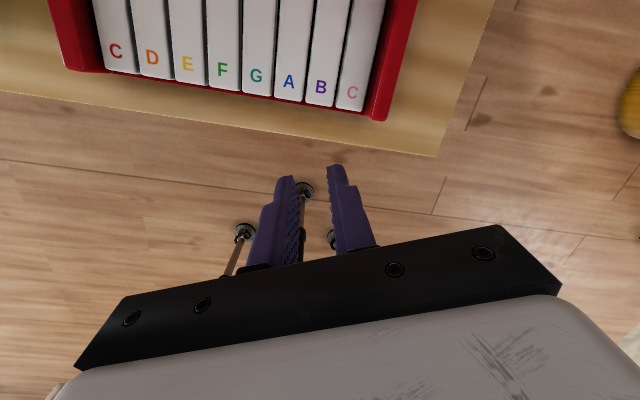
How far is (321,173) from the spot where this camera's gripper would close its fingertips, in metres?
0.859

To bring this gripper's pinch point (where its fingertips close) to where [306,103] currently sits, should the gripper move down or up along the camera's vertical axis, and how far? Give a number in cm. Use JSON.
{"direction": "up", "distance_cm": 9.7}

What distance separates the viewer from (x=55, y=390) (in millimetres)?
1550

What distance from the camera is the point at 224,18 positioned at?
8.40 inches

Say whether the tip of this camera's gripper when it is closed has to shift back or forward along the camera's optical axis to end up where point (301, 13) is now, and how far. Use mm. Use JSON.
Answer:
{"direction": "forward", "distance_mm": 61}

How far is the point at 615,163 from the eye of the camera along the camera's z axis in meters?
1.024

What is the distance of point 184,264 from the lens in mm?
1192

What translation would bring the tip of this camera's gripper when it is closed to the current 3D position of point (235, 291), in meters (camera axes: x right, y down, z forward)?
(-0.018, 0.035, -0.088)

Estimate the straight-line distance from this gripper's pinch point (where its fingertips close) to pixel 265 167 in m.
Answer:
0.872

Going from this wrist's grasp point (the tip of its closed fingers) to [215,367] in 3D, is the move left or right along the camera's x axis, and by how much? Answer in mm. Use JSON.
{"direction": "left", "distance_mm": 17}

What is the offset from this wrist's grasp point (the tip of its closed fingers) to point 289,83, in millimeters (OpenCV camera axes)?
(-26, -105, 85)

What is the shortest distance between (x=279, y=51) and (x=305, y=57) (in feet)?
0.081

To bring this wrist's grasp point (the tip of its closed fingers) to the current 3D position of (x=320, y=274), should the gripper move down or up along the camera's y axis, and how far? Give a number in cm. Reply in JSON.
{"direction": "down", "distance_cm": 3.0}

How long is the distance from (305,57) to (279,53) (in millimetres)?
25

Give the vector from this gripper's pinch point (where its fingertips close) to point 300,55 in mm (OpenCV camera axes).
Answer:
(-14, -127, 75)

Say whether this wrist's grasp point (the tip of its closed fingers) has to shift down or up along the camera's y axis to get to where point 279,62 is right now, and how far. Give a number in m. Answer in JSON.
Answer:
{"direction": "up", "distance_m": 0.121}

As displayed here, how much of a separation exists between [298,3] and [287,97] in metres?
0.077

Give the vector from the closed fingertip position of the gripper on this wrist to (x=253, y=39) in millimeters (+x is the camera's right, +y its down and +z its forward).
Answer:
(-57, -138, 68)

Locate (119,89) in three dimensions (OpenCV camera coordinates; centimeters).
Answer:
(-23.3, -12.8, 27.8)

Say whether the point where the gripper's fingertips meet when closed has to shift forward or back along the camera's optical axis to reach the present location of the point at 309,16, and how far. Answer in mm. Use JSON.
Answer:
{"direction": "forward", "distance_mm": 62}
